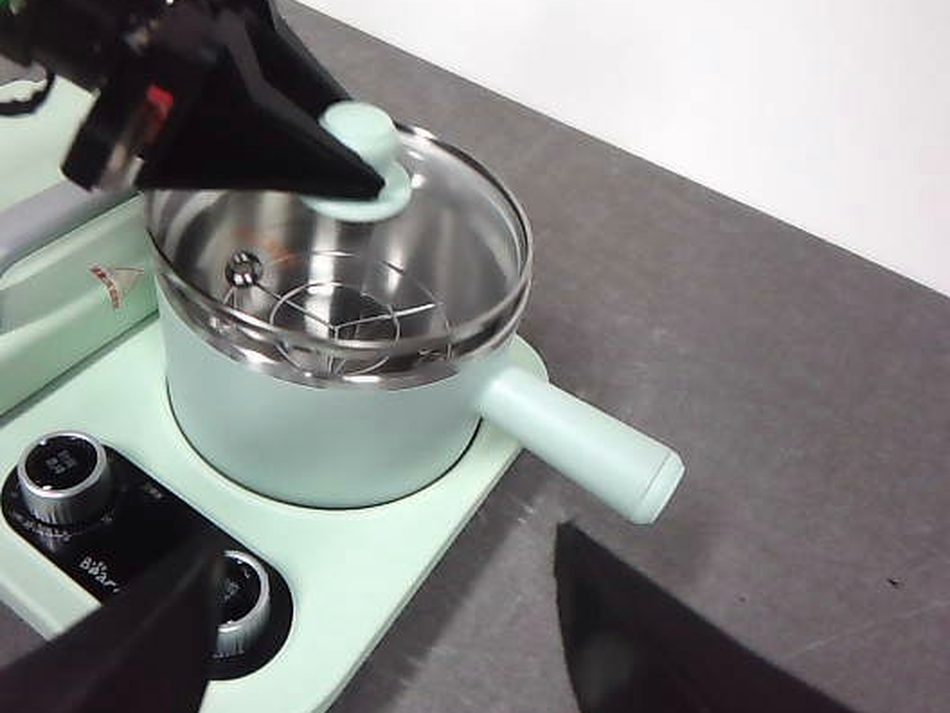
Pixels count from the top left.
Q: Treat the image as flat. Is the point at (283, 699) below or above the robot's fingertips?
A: In the image, the point at (283, 699) is below the robot's fingertips.
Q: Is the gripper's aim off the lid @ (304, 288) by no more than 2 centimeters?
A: no
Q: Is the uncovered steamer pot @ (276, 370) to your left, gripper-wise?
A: yes
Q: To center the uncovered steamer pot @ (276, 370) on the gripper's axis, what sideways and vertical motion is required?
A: In the end effector's frame, pointing the fingers straight at the uncovered steamer pot @ (276, 370) calls for a shift of 4.1 centimeters left and 3.6 centimeters down.
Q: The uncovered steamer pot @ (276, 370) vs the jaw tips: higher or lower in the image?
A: The uncovered steamer pot @ (276, 370) is higher in the image.
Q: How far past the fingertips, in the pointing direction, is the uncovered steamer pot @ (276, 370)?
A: In the pointing direction, the distance still to close between the jaws and the uncovered steamer pot @ (276, 370) is 16.3 centimeters.
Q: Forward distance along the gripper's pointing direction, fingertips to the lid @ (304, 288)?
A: The axial distance from the jaws to the lid @ (304, 288) is 27.0 centimeters.
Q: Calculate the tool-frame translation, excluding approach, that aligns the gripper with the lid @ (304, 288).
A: To line the gripper up with the lid @ (304, 288) in its own frame, it should move 4.1 centimeters left and 3.7 centimeters down.
